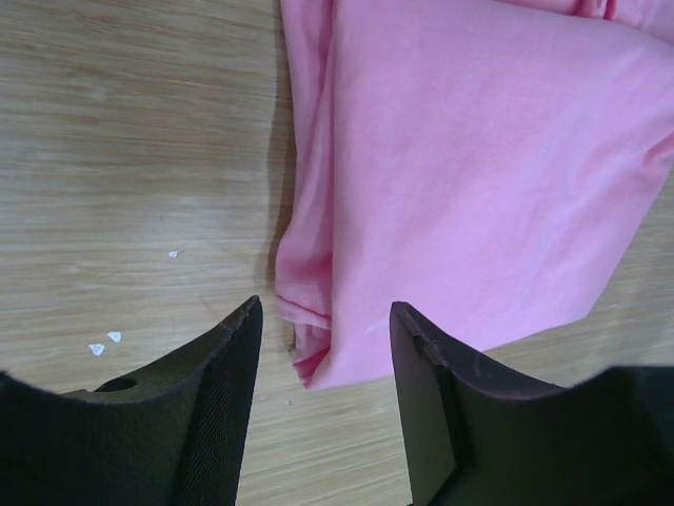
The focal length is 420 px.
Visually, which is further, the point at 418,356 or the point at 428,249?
the point at 428,249

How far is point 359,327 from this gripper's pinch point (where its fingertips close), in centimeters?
7.0

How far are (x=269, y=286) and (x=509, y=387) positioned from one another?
0.533 ft

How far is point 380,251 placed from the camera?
194mm

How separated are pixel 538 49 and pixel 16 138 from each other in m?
0.206

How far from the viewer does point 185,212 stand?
0.181 m

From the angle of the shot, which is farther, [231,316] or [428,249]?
[428,249]

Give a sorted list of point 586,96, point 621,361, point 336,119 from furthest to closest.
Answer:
1. point 621,361
2. point 586,96
3. point 336,119

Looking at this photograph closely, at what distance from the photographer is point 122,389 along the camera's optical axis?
0.225 feet

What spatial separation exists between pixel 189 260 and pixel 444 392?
0.146 metres

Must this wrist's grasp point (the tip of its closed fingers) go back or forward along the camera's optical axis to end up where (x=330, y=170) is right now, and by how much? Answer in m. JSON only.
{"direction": "forward", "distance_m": 0.027}

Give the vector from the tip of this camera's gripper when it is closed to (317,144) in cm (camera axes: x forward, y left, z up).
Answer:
(2.1, 0.5, 6.4)

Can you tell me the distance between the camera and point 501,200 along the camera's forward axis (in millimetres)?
211

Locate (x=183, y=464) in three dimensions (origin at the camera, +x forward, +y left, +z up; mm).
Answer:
(67, 25, -34)

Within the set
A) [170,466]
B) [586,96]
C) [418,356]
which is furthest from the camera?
[586,96]

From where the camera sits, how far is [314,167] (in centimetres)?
17.5

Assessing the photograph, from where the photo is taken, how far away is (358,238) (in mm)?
185

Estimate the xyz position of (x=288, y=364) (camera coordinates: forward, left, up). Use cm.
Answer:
(25.3, 3.1, -6.7)

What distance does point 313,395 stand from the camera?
277mm

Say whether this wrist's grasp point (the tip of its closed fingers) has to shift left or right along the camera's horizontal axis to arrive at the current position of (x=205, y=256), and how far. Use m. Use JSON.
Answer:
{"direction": "left", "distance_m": 0.059}

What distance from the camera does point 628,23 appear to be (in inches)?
8.20

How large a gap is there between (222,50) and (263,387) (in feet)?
0.615

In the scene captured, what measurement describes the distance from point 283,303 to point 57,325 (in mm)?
102

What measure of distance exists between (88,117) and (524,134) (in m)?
0.183

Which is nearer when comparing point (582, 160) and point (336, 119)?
point (336, 119)

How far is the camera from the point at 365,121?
0.160 metres

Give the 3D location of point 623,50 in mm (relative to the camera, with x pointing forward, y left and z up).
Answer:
(189, -133, 95)
